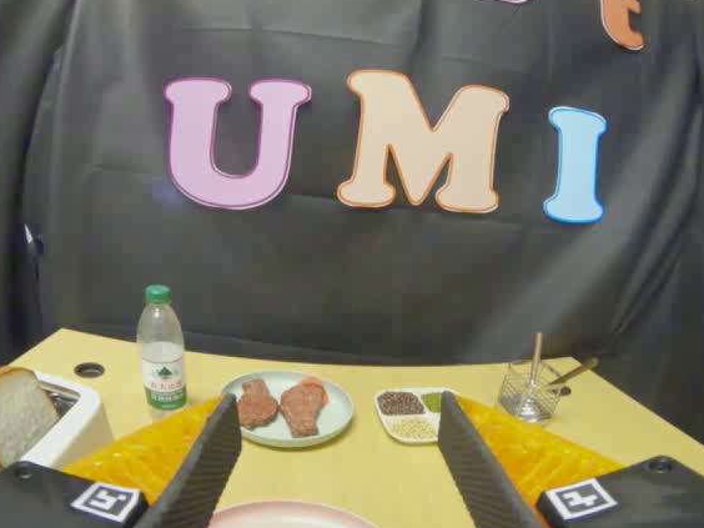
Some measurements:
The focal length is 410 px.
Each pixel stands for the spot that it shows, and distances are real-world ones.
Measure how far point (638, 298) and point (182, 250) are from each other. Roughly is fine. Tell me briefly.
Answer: About 1158 millimetres, straight-line.
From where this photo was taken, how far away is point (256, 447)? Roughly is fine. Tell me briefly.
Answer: Roughly 498 millimetres.
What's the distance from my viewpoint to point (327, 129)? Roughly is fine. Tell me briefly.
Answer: 796 millimetres or so.
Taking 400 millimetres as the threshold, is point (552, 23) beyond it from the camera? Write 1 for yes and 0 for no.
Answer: 1
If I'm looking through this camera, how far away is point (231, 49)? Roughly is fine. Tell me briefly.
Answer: Roughly 735 millimetres from the viewpoint.
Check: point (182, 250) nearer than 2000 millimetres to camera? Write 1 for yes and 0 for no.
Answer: 1
